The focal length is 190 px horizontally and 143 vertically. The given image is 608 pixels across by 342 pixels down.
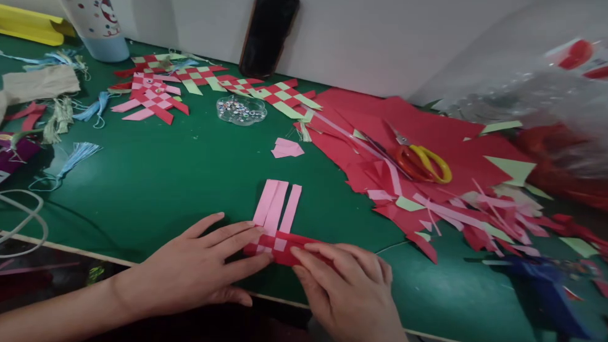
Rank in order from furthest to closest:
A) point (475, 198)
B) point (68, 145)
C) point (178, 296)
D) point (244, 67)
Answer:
1. point (475, 198)
2. point (244, 67)
3. point (68, 145)
4. point (178, 296)

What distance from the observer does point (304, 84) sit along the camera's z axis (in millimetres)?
489

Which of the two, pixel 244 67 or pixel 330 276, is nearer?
pixel 330 276

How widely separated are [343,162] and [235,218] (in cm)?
23.3

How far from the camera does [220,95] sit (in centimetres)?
37.2

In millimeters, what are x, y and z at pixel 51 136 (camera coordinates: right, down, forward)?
(-376, -72, 182)

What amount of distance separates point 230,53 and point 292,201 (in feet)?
1.519

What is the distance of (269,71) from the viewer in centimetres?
43.7

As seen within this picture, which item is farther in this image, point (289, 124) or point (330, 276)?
point (289, 124)

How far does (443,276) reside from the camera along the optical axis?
350 mm

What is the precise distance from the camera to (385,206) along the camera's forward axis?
0.374 m

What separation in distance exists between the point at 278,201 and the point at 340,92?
15.77 inches

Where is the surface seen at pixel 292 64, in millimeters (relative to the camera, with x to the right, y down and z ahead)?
(-29, -327, 473)

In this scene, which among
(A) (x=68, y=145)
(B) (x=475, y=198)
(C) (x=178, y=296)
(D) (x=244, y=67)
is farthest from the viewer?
(B) (x=475, y=198)

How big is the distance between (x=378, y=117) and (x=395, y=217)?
0.281 metres

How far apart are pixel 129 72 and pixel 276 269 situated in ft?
1.791

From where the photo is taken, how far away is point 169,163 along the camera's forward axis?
0.249 metres

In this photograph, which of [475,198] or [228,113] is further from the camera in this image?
[475,198]

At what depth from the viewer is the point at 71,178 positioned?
174mm

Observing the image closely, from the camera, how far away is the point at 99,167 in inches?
7.77

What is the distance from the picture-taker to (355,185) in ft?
1.226

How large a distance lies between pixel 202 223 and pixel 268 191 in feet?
0.378

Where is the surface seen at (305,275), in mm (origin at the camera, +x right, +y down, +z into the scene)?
(-1, 152, 228)
